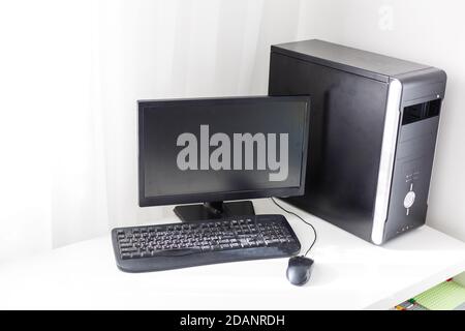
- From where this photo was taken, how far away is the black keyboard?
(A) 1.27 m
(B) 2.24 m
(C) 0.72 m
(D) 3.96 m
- B
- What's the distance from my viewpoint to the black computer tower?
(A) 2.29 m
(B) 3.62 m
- A
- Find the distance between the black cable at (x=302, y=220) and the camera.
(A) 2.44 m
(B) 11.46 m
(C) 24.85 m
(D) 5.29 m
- A
